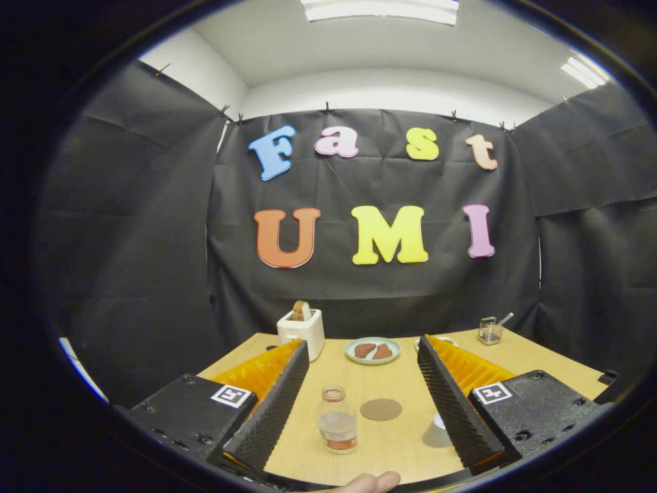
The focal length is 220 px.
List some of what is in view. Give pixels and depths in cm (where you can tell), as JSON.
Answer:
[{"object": "plate", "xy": [372, 350], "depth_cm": 69.1}, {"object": "wooden table", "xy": [389, 383], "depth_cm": 47.5}, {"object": "small glass jar", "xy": [490, 331]}, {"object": "small clear bottle", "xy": [337, 428]}, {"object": "white toaster", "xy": [301, 330], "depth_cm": 64.4}, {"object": "round brown coaster", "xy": [380, 409], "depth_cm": 36.1}]

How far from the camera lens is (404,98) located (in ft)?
3.599

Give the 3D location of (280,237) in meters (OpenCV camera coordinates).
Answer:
(-0.218, -0.049, 1.006)

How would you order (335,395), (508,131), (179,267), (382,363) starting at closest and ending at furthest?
(335,395), (382,363), (179,267), (508,131)

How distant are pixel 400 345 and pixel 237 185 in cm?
112.1

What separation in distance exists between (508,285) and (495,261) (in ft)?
0.540

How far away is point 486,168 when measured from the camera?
949 mm

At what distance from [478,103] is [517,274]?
56.01 inches

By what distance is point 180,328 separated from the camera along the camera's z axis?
766 millimetres

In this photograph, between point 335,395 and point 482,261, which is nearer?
point 335,395

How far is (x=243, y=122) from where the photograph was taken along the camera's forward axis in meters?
1.125

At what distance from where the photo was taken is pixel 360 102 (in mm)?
1119

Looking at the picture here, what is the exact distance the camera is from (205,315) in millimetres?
917

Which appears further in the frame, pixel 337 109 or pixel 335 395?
pixel 337 109

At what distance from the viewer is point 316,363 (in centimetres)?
62.4

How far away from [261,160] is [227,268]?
649 mm

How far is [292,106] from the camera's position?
3.813 feet

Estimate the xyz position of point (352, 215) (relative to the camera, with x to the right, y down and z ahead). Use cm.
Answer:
(10.3, -16.0, 99.1)
